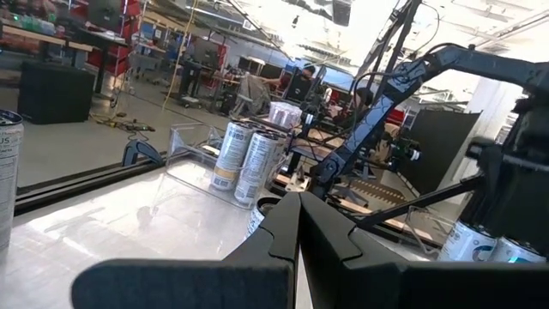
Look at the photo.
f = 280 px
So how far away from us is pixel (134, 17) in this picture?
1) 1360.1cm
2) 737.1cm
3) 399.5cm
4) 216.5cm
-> 3)
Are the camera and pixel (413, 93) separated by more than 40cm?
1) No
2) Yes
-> 2)
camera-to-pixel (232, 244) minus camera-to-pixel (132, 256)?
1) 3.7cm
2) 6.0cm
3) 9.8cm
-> 3)
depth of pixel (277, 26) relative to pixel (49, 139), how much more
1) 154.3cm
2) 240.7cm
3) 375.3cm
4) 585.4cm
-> 1)
